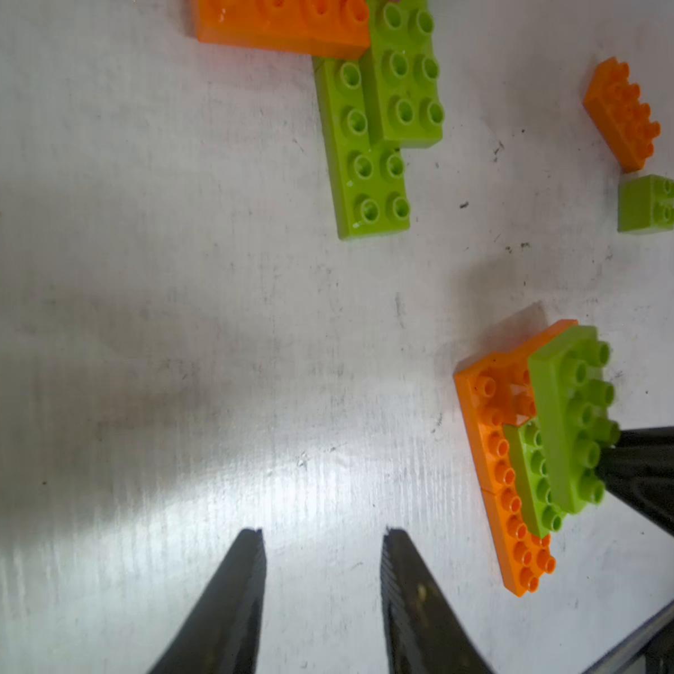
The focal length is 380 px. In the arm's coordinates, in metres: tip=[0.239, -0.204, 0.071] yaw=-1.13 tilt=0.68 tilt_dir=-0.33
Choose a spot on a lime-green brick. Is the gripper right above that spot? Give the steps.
Lime-green brick: at (399, 64)
Spot straight below the gripper: (249, 474)
Offset right in the picture ≈ 0.050 m
Offset up in the picture ≈ 0.149 m
Picture right, in the arm's axes = (cos(yaw), sin(yaw)) = (cos(-1.13), sin(-1.13)) = (0.427, -0.904)
Picture up, in the arm's axes = (-sin(yaw), cos(yaw)) = (0.904, 0.427)
Move = offset right * picture right + offset up * picture up = 0.050 * (0.427, -0.904) + 0.149 * (0.904, 0.427) = (0.156, 0.018) m
Target = tip + move = (0.239, -0.204) + (0.156, 0.018) = (0.395, -0.186) m
Length of the move = sqrt(0.156^2 + 0.018^2) = 0.157 m
Lined up (within 0.02 m)? 0.157 >= 0.02, so no
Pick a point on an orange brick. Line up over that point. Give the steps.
Orange brick: at (305, 26)
Spot straight below the gripper: (249, 474)
Offset right in the picture ≈ 0.010 m
Offset up in the picture ≈ 0.149 m
Picture right, in the arm's axes = (cos(yaw), sin(yaw)) = (cos(-1.13), sin(-1.13)) = (0.427, -0.904)
Picture up, in the arm's axes = (-sin(yaw), cos(yaw)) = (0.904, 0.427)
Move = offset right * picture right + offset up * picture up = 0.010 * (0.427, -0.904) + 0.149 * (0.904, 0.427) = (0.139, 0.055) m
Target = tip + move = (0.239, -0.204) + (0.139, 0.055) = (0.378, -0.149) m
Length of the move = sqrt(0.139^2 + 0.055^2) = 0.149 m
Lined up already (within 0.02 m)? 0.149 >= 0.02, so no
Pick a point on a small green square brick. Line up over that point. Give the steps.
Small green square brick: at (649, 214)
Spot straight below the gripper: (249, 474)
Offset right in the picture ≈ 0.253 m
Offset up in the picture ≈ 0.123 m
Picture right, in the arm's axes = (cos(yaw), sin(yaw)) = (cos(-1.13), sin(-1.13)) = (0.427, -0.904)
Picture up, in the arm's axes = (-sin(yaw), cos(yaw)) = (0.904, 0.427)
Move = offset right * picture right + offset up * picture up = 0.253 * (0.427, -0.904) + 0.123 * (0.904, 0.427) = (0.219, -0.176) m
Target = tip + move = (0.239, -0.204) + (0.219, -0.176) = (0.458, -0.380) m
Length of the move = sqrt(0.219^2 + (-0.176)^2) = 0.281 m
Lined up already (within 0.02 m)? 0.281 >= 0.02, so no
